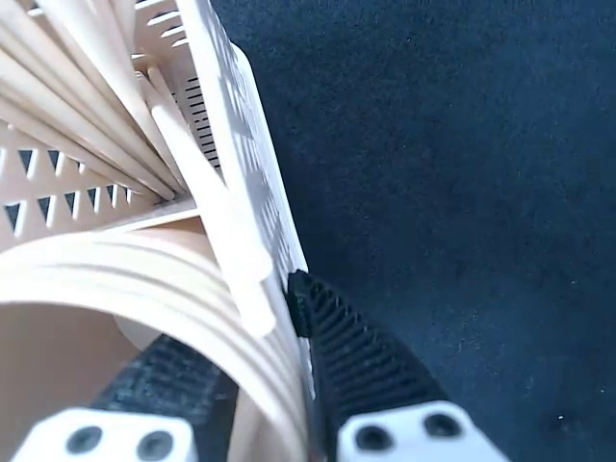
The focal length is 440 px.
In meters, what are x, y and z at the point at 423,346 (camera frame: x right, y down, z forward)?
(0.066, 0.066, 0.241)

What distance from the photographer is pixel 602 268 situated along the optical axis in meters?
0.23

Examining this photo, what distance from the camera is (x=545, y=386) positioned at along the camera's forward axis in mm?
246

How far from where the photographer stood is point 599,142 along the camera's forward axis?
212 millimetres

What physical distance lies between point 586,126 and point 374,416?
7.81 inches

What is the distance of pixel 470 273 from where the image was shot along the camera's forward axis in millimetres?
229

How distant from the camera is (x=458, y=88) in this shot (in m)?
0.21

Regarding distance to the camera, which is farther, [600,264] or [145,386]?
[600,264]

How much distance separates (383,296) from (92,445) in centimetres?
17.7

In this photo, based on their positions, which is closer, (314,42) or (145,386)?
(145,386)

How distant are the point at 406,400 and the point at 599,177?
192 millimetres

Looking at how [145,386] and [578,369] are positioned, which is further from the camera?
[578,369]

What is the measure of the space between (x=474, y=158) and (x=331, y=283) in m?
0.10

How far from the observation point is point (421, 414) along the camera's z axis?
0.08 metres

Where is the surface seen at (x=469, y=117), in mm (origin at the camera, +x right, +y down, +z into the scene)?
(79, -51, 210)

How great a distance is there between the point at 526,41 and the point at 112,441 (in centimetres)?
22.2

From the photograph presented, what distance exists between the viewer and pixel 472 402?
0.817 feet

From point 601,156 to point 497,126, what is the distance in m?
0.05

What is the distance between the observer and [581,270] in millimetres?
229

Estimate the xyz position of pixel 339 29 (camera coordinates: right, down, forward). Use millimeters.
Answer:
(17, -89, 200)

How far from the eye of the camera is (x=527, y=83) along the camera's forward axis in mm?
206
